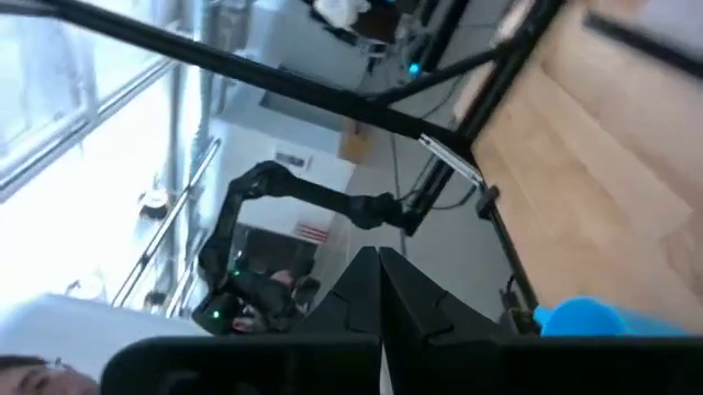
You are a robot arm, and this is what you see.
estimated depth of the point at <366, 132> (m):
5.35
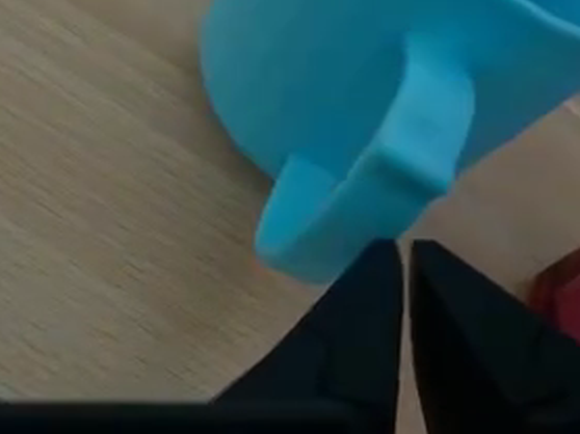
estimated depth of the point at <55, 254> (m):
0.15
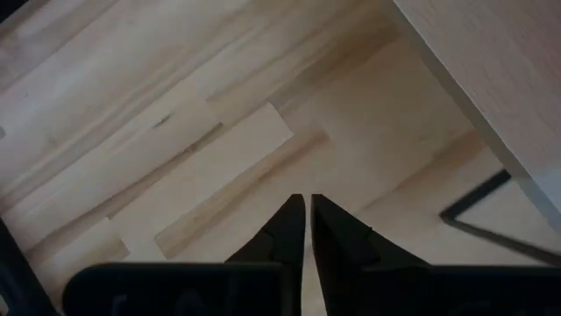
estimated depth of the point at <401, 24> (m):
0.13
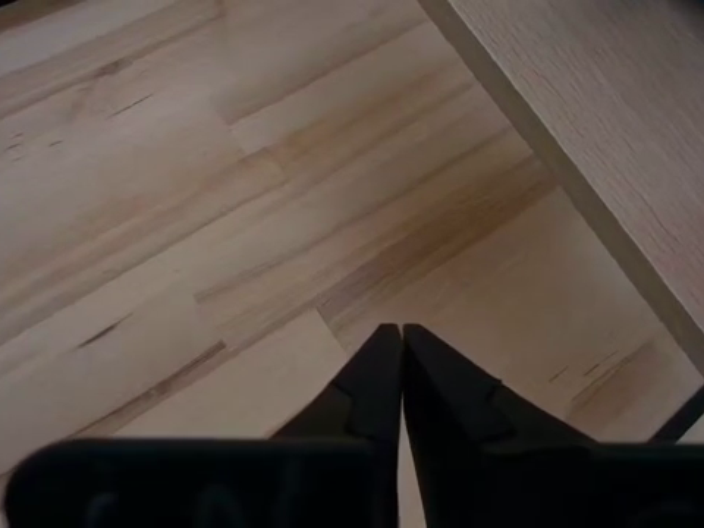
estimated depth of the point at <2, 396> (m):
0.23
